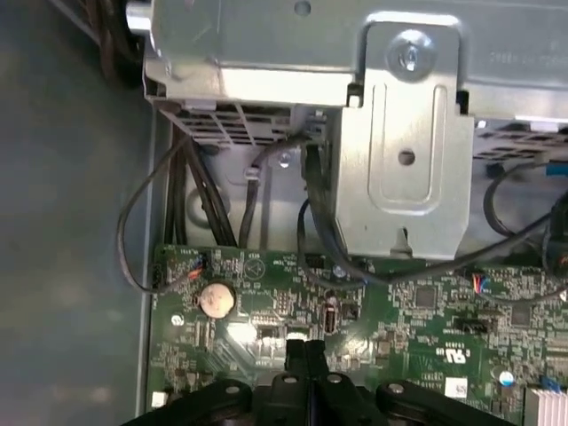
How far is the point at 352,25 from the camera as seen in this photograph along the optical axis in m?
0.126

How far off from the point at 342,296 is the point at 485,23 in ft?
0.486

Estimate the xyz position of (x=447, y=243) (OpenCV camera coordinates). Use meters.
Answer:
(0.060, 0.010, 0.127)

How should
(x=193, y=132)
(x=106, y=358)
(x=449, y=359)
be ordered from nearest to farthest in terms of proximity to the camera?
(x=106, y=358)
(x=193, y=132)
(x=449, y=359)

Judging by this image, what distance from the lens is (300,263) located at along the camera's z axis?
20.8 cm

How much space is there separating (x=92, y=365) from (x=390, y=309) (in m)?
0.158

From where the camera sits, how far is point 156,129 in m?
0.202

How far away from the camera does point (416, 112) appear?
0.414 feet

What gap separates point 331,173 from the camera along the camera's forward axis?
0.451 ft

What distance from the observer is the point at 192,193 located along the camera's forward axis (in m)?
0.223

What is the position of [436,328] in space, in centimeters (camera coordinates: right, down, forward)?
(9.2, 6.7, 20.8)

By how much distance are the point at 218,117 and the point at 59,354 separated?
0.112 meters

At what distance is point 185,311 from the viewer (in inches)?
8.22

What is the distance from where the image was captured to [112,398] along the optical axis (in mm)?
172

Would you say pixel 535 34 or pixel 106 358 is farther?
pixel 106 358

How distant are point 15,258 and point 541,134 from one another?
0.201 meters

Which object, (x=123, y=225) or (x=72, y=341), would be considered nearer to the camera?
(x=72, y=341)

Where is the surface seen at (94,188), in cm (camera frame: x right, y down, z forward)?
(-7.8, -1.2, 14.5)

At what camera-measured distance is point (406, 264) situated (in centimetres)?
20.8

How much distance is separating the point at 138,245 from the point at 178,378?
8.5 centimetres

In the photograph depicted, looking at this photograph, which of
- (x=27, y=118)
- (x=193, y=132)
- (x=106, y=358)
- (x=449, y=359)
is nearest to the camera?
(x=27, y=118)

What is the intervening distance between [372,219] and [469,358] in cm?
14.1
